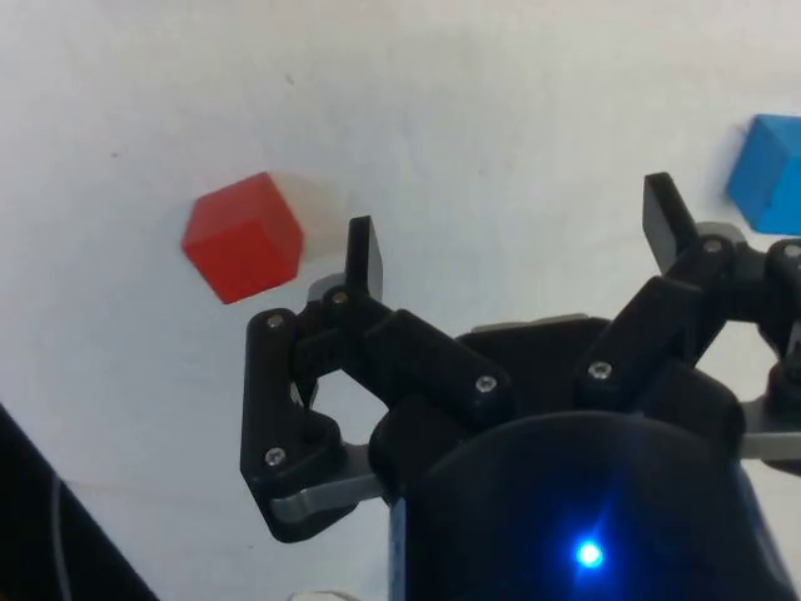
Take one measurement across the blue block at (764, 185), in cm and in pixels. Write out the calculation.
Actual size ≈ 6.7 cm
Edges: (764, 114), (764, 233)
Apparent size = 233 - 114 = 119 px
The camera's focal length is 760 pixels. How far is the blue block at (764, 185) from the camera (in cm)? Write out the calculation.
Depth = focal length · actual size / apparent size = 760 · 6.7 / 119 = 42.8 cm
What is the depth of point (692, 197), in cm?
46.8
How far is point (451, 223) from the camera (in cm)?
47.7
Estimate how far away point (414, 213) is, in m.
0.472
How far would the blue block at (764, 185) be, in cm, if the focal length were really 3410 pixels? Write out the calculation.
Depth = focal length · actual size / apparent size = 3410 · 6.7 / 119 = 192.0 cm
